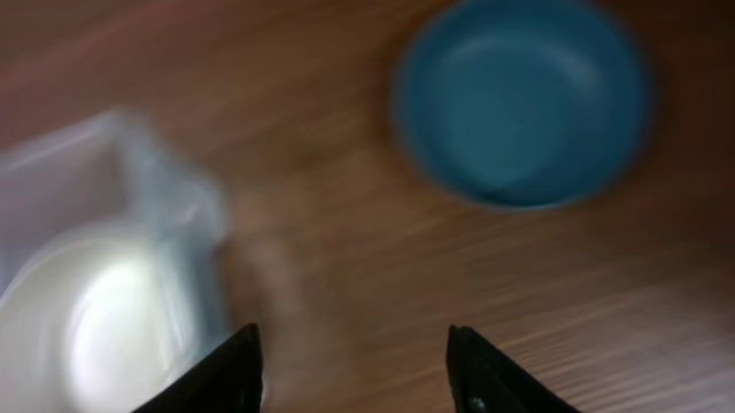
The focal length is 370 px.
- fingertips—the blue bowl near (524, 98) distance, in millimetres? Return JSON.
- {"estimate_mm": 336}
